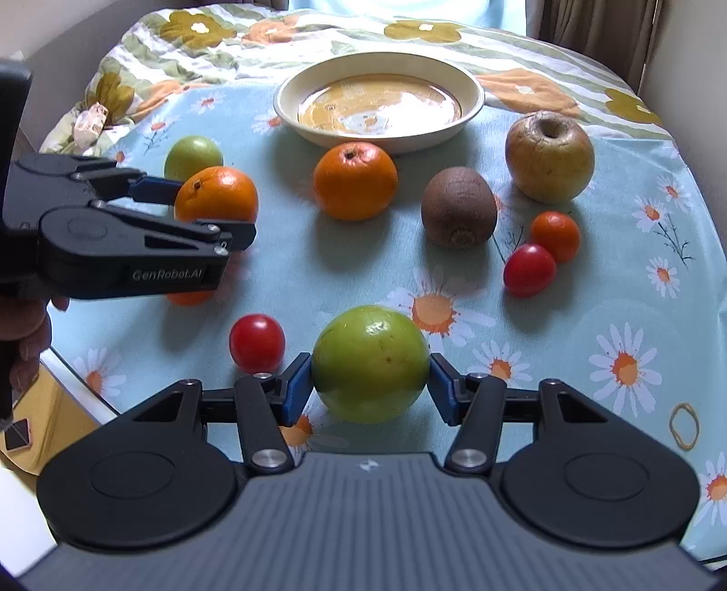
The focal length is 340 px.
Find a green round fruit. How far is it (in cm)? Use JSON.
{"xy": [369, 368], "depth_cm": 11.3}
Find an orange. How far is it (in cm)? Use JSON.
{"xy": [354, 177], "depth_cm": 20.7}
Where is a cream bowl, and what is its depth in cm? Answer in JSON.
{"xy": [458, 82], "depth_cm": 30.2}
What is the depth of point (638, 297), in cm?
18.8
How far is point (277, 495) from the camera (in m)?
0.05
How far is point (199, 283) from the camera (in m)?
0.13
